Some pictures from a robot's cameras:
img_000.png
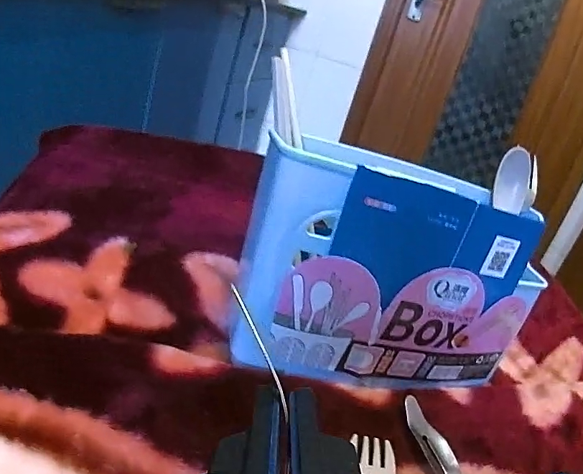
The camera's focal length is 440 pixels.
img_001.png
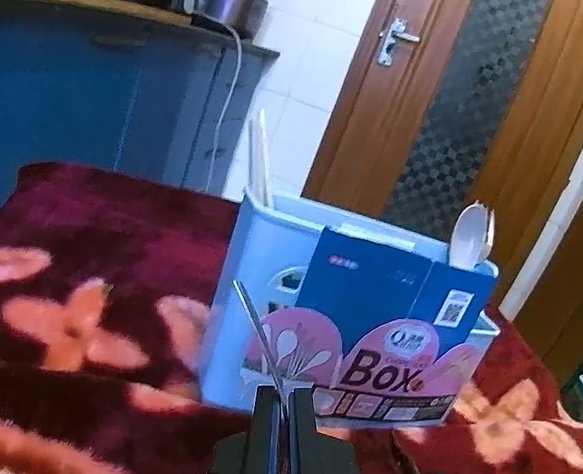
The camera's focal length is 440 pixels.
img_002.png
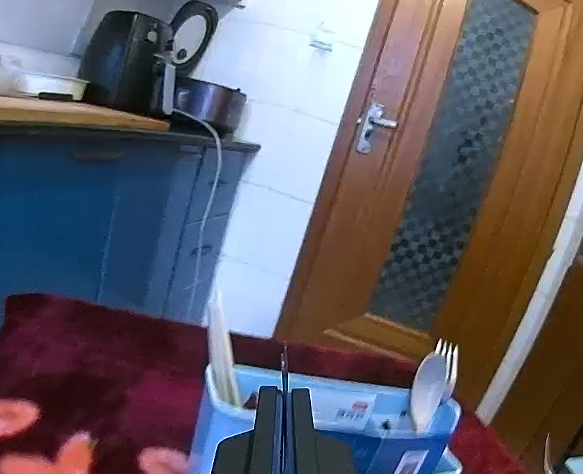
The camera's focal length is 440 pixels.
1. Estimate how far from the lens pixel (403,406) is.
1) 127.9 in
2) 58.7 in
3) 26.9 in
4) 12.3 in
4
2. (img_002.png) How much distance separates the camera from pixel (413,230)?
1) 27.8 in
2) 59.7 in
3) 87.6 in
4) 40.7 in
2
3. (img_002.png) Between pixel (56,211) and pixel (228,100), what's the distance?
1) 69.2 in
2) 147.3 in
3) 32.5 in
3
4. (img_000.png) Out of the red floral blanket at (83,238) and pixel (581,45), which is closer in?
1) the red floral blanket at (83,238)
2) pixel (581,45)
1
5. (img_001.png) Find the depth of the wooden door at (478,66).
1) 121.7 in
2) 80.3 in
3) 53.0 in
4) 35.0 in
3
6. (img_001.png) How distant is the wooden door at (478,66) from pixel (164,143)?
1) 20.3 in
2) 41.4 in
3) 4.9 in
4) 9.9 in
2
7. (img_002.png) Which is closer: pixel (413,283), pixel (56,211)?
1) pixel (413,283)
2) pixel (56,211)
2
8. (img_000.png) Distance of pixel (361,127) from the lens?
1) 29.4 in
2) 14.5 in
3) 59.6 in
3
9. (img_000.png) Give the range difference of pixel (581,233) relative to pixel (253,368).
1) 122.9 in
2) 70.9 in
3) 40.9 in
3
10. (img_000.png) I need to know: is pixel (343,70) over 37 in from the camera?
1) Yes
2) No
1
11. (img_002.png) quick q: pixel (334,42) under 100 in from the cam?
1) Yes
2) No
1
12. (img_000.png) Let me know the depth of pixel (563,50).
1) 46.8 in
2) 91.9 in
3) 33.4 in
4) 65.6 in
1
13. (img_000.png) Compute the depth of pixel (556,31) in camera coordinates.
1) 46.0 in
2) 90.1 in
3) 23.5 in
1
